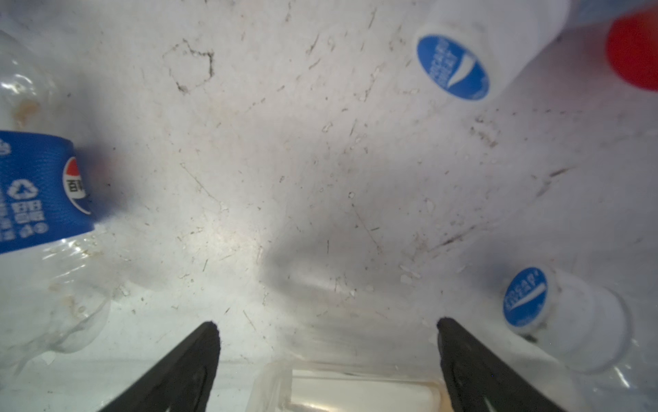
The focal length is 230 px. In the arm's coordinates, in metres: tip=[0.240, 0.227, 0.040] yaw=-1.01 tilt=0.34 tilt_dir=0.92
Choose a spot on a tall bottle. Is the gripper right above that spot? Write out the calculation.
Tall bottle: pixel (51, 191)
Spot straight below the gripper: (332, 296)
Gap right in the image ≈ -0.116 m
Gap up in the image ≈ 0.052 m
Image right, in the arm's axes = (cos(yaw), sin(yaw)) = (cos(-1.01), sin(-1.01)) = (0.532, -0.847)
Image up, in the arm's axes = (-sin(yaw), cos(yaw)) = (0.847, 0.532)
Move = gap right × image right + gap up × image up = -0.116 × (0.532, -0.847) + 0.052 × (0.847, 0.532) = (-0.018, 0.126) m
Goal = tip + move = (0.240, 0.227) + (-0.018, 0.126) = (0.222, 0.353) m
Distance to move = √((-0.018)² + 0.126²) = 0.127 m
Lined up (within 0.02 m)? 0.127 ≥ 0.02, so no
